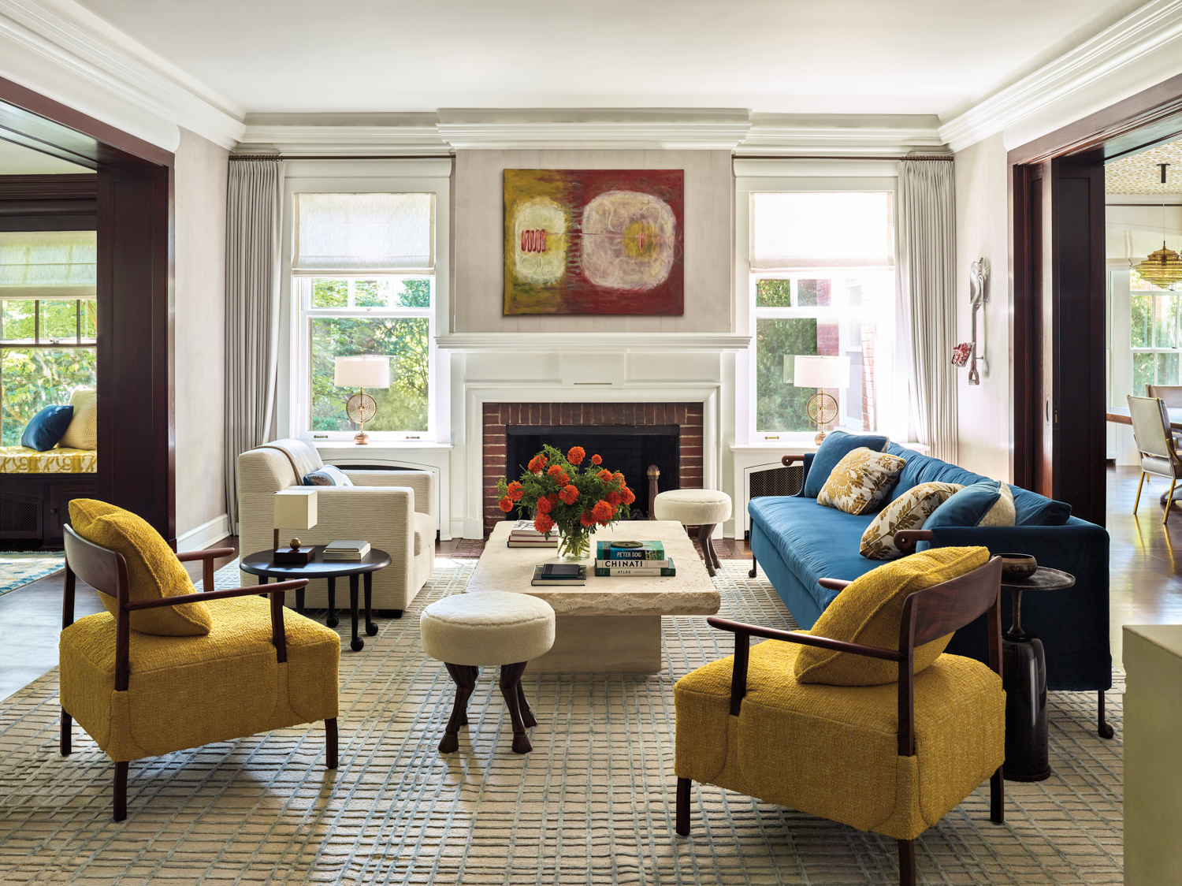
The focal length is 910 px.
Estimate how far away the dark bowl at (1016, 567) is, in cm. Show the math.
Endpoints: (1002, 565), (1037, 565)
Actual size: about 10.4 cm
Apparent size = 1037 - 1002 = 35 px
Depth = focal length * actual size / apparent size = 910 * 10.4 / 35 = 270.4 cm
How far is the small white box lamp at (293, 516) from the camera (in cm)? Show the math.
Endpoints: (296, 486), (296, 563)
Actual size: about 33.5 cm
Apparent size = 563 - 486 = 77 px
Depth = focal length * actual size / apparent size = 910 * 33.5 / 77 = 395.9 cm
